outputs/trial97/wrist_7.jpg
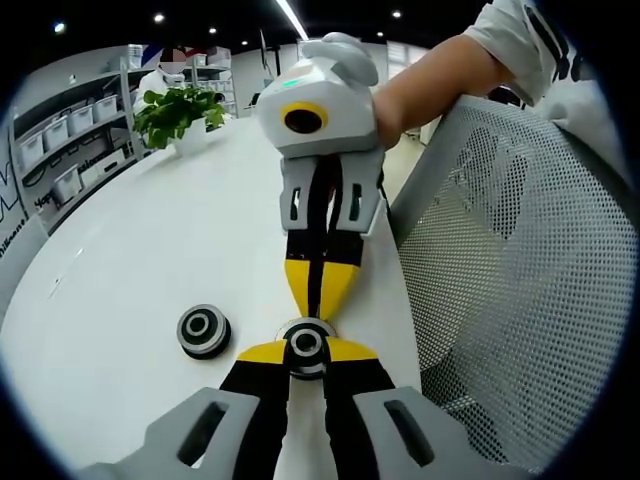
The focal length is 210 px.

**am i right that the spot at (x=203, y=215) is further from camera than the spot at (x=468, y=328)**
yes

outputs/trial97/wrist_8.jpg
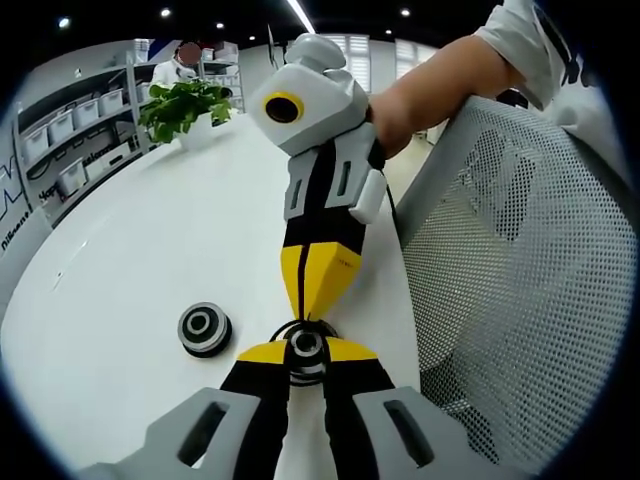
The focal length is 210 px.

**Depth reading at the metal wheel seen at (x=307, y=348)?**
about 12.3 centimeters

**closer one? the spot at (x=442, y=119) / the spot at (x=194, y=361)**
the spot at (x=194, y=361)

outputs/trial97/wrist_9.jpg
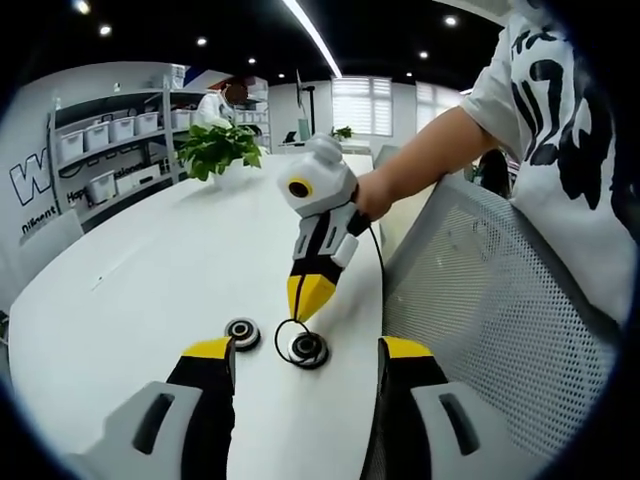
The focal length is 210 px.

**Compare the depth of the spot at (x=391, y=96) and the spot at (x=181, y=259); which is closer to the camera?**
the spot at (x=181, y=259)

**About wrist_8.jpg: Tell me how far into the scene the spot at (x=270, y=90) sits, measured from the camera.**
about 10.8 centimeters

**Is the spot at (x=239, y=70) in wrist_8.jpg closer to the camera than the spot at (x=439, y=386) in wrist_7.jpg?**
no

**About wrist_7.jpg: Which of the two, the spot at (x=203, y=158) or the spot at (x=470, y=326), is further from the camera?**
the spot at (x=203, y=158)

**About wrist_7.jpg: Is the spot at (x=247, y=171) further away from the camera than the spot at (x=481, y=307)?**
yes

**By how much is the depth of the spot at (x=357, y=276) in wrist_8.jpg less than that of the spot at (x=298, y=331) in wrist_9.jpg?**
5.8 centimeters

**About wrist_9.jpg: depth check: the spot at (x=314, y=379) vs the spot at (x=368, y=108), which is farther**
the spot at (x=368, y=108)

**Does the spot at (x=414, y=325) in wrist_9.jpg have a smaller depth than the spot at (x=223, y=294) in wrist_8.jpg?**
no

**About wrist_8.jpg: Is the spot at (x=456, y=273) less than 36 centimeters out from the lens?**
yes

